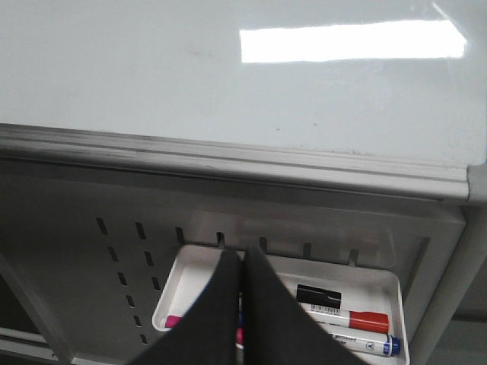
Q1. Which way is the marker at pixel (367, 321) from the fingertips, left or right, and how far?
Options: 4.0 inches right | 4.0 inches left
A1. 4.0 inches right

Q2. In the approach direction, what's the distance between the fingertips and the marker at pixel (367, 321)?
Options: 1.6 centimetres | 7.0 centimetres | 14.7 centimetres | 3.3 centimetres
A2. 14.7 centimetres

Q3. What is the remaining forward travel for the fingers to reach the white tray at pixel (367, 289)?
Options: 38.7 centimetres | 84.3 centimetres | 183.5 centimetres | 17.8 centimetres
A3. 17.8 centimetres

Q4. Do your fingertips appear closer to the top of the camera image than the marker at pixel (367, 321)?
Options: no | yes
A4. yes

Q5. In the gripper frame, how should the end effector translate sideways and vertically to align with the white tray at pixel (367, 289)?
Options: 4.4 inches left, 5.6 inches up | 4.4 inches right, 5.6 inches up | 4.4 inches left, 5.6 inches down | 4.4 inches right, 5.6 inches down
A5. 4.4 inches right, 5.6 inches down

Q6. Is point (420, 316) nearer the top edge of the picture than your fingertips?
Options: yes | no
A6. no

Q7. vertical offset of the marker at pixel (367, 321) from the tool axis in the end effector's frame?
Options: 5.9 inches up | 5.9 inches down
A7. 5.9 inches down

